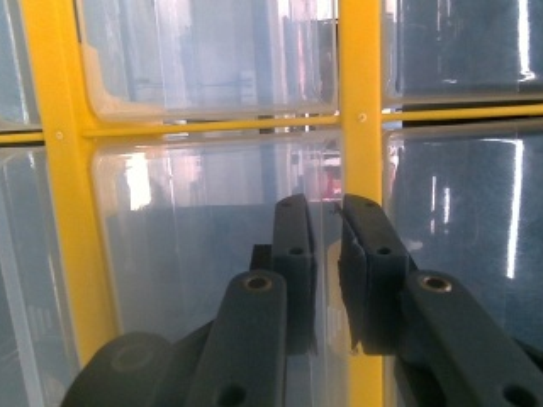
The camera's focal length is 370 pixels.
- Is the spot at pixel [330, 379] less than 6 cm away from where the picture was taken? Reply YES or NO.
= NO
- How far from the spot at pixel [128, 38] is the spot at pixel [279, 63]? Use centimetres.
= 4.0
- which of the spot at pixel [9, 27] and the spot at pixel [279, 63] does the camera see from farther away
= spot at pixel [9, 27]
